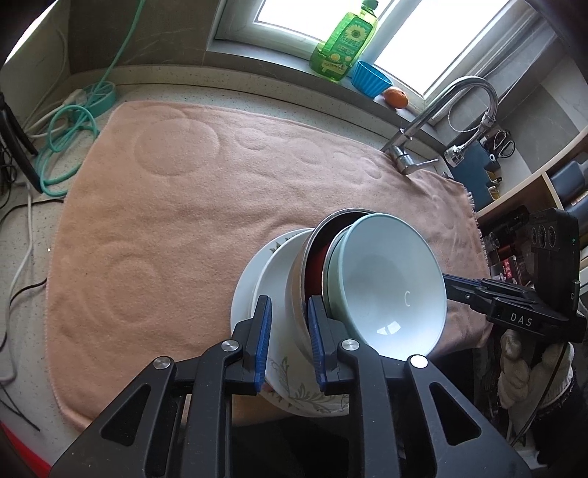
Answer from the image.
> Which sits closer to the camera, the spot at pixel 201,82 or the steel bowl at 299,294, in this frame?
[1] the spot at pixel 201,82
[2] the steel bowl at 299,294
[2]
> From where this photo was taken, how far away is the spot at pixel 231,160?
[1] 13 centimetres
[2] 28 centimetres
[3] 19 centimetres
[2]
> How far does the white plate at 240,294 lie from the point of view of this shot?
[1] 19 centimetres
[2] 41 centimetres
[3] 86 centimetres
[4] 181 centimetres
[1]
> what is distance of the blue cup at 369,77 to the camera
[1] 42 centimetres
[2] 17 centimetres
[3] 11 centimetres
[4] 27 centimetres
[1]
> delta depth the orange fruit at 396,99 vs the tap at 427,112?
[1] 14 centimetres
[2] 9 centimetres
[1]
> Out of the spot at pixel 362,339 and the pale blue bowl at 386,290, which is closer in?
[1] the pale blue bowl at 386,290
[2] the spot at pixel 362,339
[2]
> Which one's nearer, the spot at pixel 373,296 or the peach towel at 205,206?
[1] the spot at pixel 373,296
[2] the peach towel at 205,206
[1]
